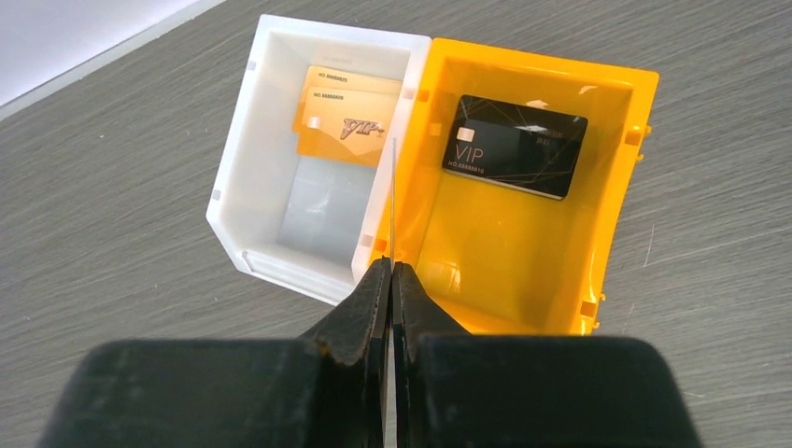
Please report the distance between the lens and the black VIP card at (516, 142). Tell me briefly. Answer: The camera is separated from the black VIP card at (516, 142) by 27.1 centimetres.
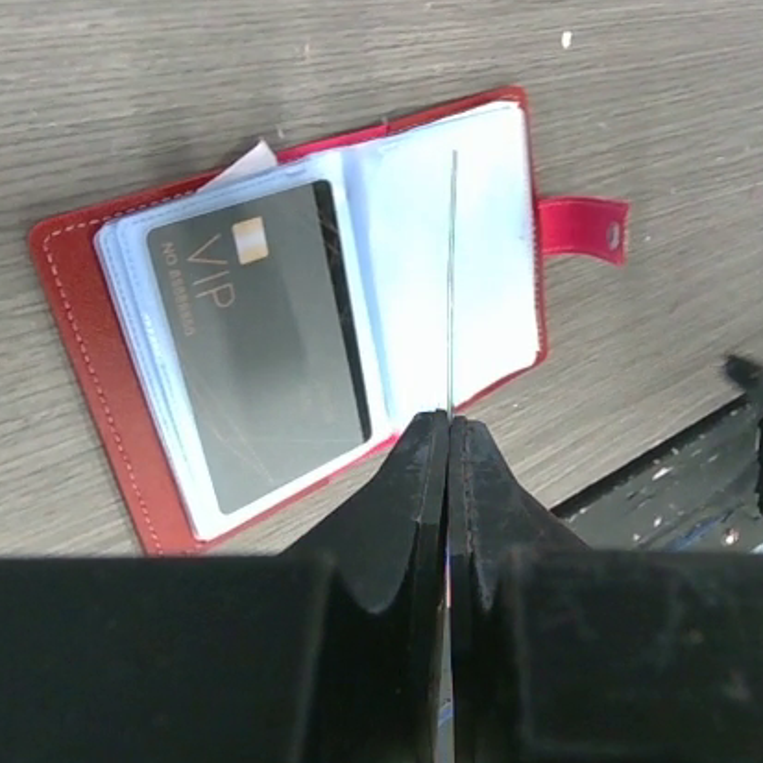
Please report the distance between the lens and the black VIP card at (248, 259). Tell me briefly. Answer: The camera is separated from the black VIP card at (248, 259) by 21.0 centimetres.
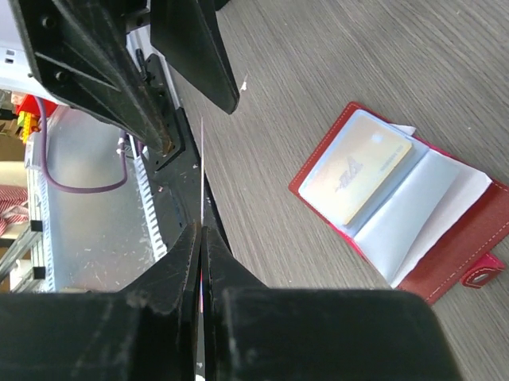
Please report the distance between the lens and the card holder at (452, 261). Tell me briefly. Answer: The camera is separated from the card holder at (452, 261) by 24.9 centimetres.
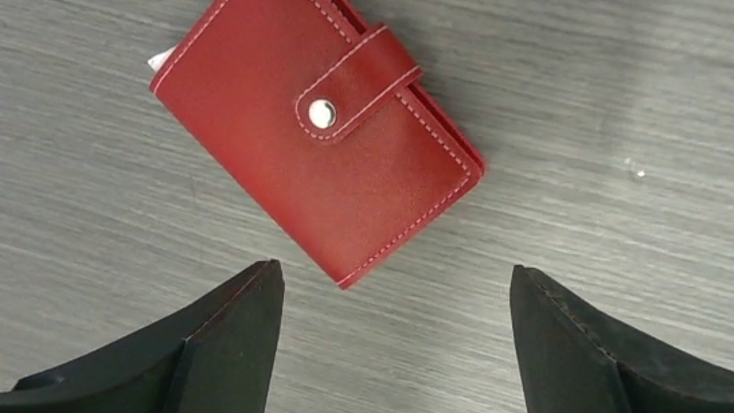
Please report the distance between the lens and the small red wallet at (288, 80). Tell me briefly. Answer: The camera is separated from the small red wallet at (288, 80) by 19.6 centimetres.
